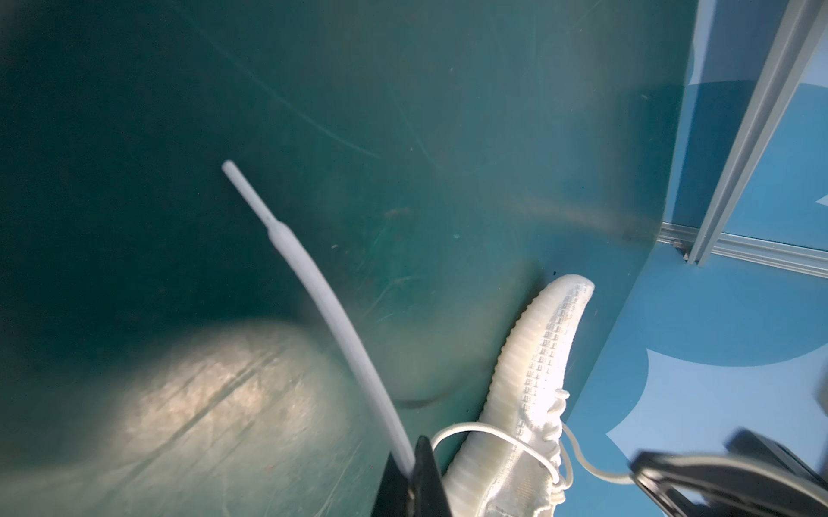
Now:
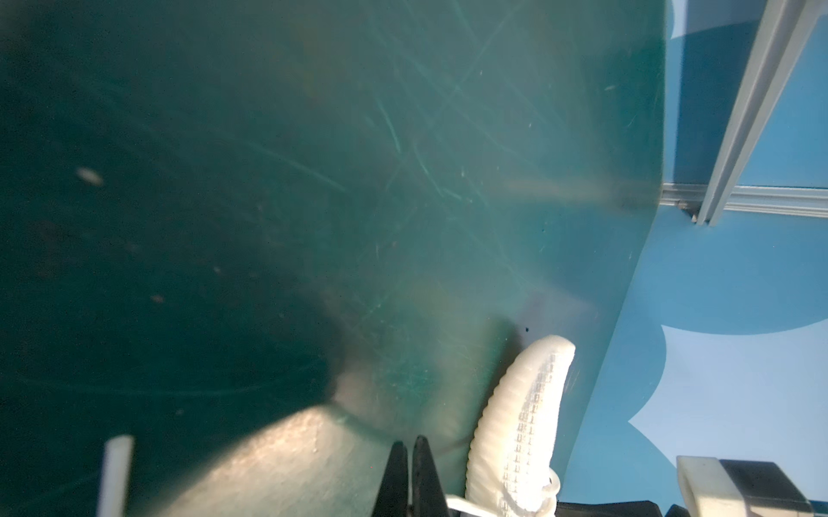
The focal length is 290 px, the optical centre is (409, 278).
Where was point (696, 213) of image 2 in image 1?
[688, 253]
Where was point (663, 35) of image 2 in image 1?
[683, 80]
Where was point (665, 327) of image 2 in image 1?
[649, 350]
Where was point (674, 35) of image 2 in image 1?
[691, 82]
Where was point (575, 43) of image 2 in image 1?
[629, 54]
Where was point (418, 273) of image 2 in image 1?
[515, 169]
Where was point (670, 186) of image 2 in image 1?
[668, 226]
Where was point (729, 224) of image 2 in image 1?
[714, 266]
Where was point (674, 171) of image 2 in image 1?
[673, 213]
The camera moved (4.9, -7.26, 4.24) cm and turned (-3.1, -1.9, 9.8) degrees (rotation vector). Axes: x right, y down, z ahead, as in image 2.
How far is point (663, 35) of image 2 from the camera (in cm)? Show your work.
Same point in image 1: (683, 80)
Lens distortion: small, but non-square pixels can throw off triangulation
Depth by eye ≈ 27.3 cm
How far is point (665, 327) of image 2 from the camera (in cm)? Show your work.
Same point in image 1: (649, 350)
Lens distortion: small
With the camera's turn undone = (649, 350) rotated by (3.1, 1.9, -9.8) degrees = (671, 292)
Disparity in y = 292 − 327 = -35 px
Pixels from centre = 292 − 278 = 14 px
Depth = (focal length × move down − pixels from centre × move ahead) / disparity = (290 × (-7.26) − 14 × 4.24) / (-35) = (-2105.4 − 59.36) / (-35) = -2164.76 / (-35) = 61.9 cm
